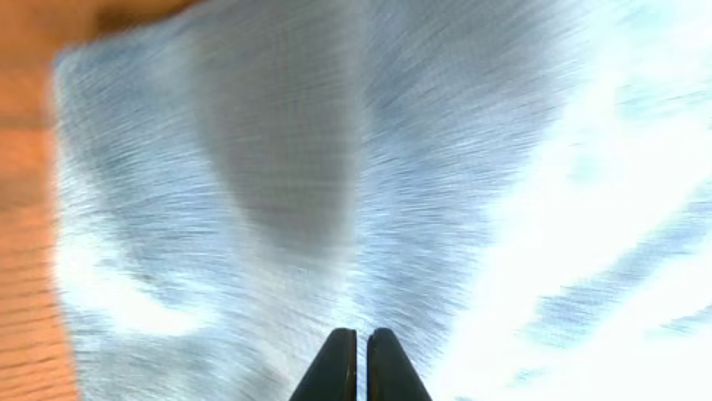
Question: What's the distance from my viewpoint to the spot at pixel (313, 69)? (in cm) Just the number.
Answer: 12.7

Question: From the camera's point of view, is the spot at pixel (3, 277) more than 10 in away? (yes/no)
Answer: no

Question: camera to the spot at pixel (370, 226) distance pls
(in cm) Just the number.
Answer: 14.4

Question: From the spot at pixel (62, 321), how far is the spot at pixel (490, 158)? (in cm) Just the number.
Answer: 13.4

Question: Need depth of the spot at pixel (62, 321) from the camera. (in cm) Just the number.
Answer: 13.8

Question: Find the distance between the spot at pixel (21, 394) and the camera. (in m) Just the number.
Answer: 0.143

